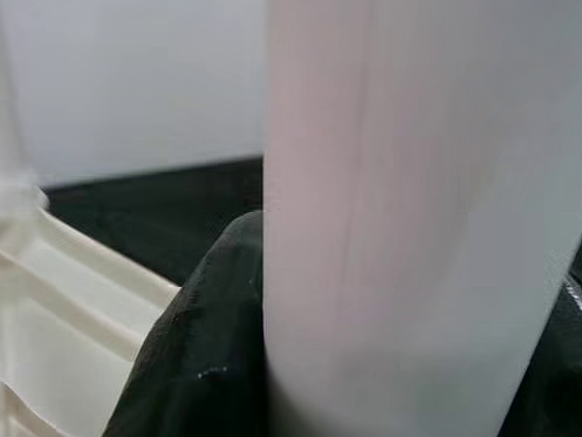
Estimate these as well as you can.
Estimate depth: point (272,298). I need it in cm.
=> 5.9 centimeters from the camera.
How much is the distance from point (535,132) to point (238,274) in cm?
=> 4.2 centimeters
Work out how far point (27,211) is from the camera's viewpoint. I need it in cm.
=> The camera is 48.1 centimeters from point (27,211).
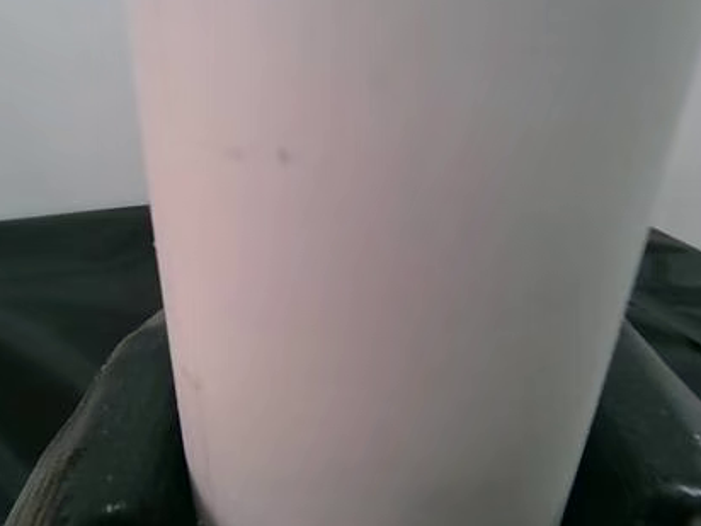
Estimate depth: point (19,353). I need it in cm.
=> 41.0 centimeters from the camera.
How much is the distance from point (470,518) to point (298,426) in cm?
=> 1.6 centimeters
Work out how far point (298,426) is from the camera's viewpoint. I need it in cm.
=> The camera is 5.2 centimeters from point (298,426).
